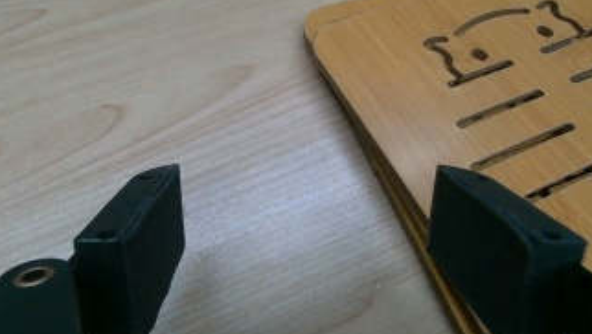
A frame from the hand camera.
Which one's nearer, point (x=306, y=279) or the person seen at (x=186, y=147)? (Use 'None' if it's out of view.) None
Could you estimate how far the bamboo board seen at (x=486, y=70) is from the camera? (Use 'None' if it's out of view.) Approximately 15.4 centimeters.
